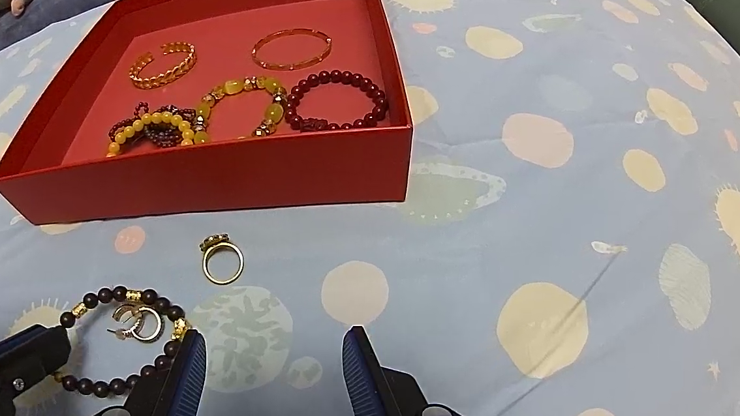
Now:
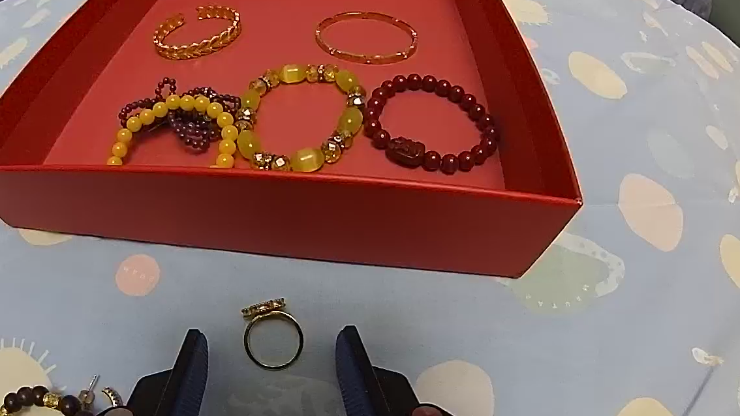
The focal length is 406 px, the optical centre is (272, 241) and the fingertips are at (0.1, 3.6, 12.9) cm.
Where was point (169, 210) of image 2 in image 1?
[145, 185]
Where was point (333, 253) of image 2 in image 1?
[263, 201]
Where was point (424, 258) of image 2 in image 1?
[326, 195]
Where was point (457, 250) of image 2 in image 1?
[348, 185]
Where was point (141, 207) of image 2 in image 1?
[127, 186]
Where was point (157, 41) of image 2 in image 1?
[133, 76]
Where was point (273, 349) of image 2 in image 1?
[223, 271]
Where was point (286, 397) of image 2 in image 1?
[233, 301]
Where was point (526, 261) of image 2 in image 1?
[402, 186]
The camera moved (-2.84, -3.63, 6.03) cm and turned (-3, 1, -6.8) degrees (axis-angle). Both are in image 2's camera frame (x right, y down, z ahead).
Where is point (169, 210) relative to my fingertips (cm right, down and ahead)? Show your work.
Same point in image 1: (145, 185)
Lens distortion: too large to triangulate
Depth by eye: about 13.5 cm
Right of the camera = (x - centre x) * depth / focal length = (169 - 272) * 13.5 / 406 = -3.4 cm
Down from the camera = (y - centre y) * depth / focal length = (210 - 241) * 13.5 / 406 = -1.0 cm
Offset = (right, down, depth) - fingertips = (-3.4, -1.0, 13.5) - (0.1, 3.6, 12.9) = (-3.5, -4.6, 0.6) cm
Between the fingers? no
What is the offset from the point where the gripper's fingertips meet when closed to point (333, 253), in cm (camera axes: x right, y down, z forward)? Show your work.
Same point in image 1: (263, 201)
Lens distortion: small
With the camera's turn undone = (263, 201) rotated by (3, -1, 6.8) degrees = (262, 178)
Disparity in y = 178 - 253 = -75 px
Pixels from centre = 178 - 241 = -63 px
Depth = (focal length * move down - pixels from centre * move ahead) / disparity = (406 * (-3.63) - (-63) * 6.03) / (-75) = (-1473.78 - (-379.89)) / (-75) = -1093.89 / (-75) = 14.6 cm
Right of the camera = (x - centre x) * depth / focal length = (333 - 272) * 14.6 / 406 = 2.2 cm
Down from the camera = (y - centre y) * depth / focal length = (253 - 241) * 14.6 / 406 = 0.4 cm
Offset = (right, down, depth) - fingertips = (2.2, 0.4, 14.6) - (0.1, 3.6, 12.9) = (2.1, -3.2, 1.7) cm
Between the fingers? no
